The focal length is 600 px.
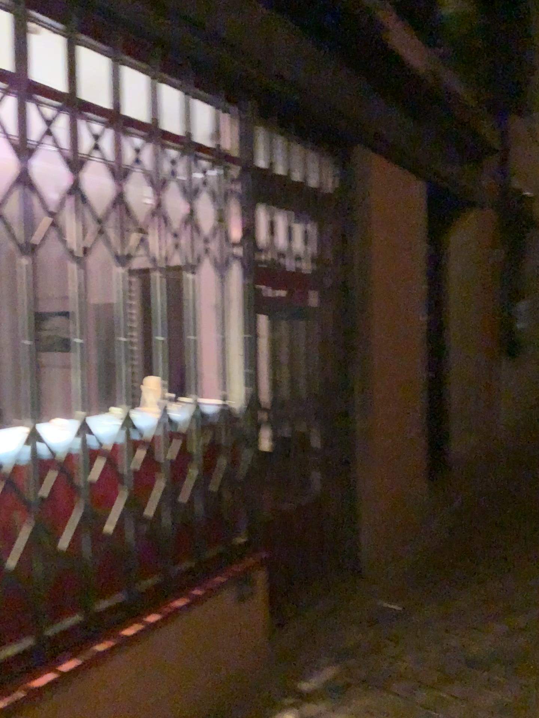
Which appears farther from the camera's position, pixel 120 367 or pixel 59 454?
pixel 120 367

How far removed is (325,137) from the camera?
2855mm

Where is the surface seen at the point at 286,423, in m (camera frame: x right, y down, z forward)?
(0.08, 0.34, 2.78)

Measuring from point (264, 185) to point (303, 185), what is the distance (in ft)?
1.00

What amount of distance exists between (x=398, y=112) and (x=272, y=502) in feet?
7.56

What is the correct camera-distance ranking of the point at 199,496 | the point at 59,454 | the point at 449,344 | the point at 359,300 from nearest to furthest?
the point at 59,454 < the point at 199,496 < the point at 359,300 < the point at 449,344

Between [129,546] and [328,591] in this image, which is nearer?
[129,546]

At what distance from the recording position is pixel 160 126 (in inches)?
83.6

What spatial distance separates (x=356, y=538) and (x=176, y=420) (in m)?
1.51

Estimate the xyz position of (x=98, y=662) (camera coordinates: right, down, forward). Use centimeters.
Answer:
(-46, 85, 163)

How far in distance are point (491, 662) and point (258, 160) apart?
215 centimetres

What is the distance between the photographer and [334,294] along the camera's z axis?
9.64 feet

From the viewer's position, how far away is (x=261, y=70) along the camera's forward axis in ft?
7.45

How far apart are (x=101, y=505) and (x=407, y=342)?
2.47 meters

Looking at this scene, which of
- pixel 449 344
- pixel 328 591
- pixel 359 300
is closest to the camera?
pixel 328 591

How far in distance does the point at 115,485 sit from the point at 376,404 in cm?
181

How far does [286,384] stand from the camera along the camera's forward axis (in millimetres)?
2768

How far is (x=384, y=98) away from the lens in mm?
3271

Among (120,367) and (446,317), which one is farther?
(446,317)

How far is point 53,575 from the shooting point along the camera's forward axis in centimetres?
165

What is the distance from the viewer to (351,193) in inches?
120

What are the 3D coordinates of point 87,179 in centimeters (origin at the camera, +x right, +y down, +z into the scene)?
(-51, -48, 167)

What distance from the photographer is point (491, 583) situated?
2.89 m
